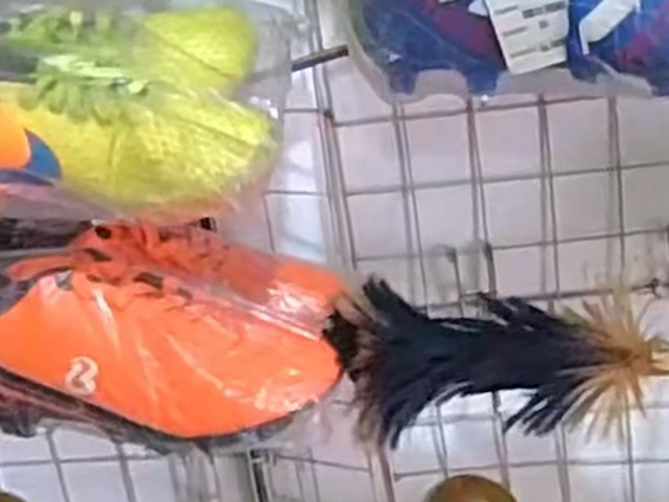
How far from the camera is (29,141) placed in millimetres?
510

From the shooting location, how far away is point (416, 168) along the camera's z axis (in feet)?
2.281

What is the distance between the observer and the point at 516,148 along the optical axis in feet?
2.234

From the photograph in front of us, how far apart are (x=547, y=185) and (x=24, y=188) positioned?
1.198 feet

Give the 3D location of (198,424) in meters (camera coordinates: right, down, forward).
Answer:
(-0.077, 0.098, 0.552)

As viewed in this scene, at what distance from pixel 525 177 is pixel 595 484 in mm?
277

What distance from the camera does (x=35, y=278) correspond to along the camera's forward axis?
1.886 ft

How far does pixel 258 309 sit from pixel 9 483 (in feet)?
1.274

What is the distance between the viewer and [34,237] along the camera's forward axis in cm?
67.7

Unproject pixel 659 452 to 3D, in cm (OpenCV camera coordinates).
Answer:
(26.4, 16.4, 77.4)

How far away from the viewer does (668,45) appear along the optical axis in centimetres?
45.2

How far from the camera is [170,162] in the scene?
0.495 metres

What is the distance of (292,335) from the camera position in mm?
563

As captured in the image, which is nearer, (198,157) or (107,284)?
(198,157)

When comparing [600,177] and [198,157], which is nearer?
[198,157]

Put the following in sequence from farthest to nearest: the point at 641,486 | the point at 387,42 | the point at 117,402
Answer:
the point at 641,486 > the point at 117,402 > the point at 387,42

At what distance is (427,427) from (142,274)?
30.9 cm

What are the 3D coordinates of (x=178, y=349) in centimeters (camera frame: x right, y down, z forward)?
(-8.6, 5.4, 53.9)

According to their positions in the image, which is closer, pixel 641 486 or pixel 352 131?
pixel 352 131

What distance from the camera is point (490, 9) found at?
1.502 feet

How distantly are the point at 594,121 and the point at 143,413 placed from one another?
1.185 feet

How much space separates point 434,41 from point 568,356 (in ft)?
0.704

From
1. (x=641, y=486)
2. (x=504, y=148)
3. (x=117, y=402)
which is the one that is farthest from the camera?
(x=641, y=486)
